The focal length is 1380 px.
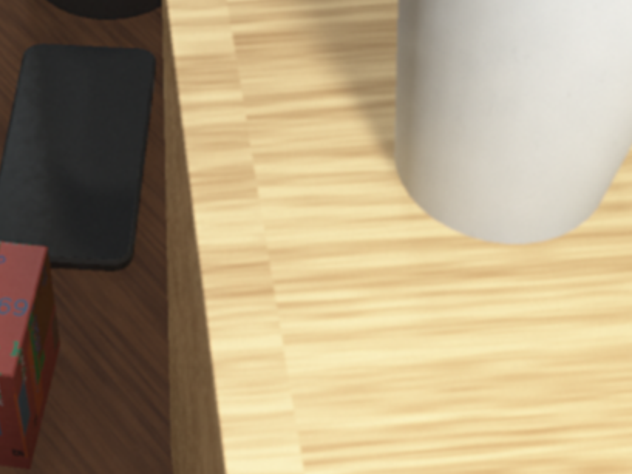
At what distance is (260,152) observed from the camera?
0.33 m

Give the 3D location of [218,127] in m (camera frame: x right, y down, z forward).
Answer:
(-0.024, -0.027, 0.336)

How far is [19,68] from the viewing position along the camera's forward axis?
713 millimetres

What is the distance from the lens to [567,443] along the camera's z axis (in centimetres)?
28.7

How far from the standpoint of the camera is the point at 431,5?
0.27 m

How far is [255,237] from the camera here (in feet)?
1.03

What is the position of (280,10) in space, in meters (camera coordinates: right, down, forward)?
(-0.009, -0.059, 0.365)

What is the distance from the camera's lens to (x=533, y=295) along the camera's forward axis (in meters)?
0.31

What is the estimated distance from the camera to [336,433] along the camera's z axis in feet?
0.93

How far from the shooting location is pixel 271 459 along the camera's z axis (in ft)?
0.92

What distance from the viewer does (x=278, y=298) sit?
1.002 feet
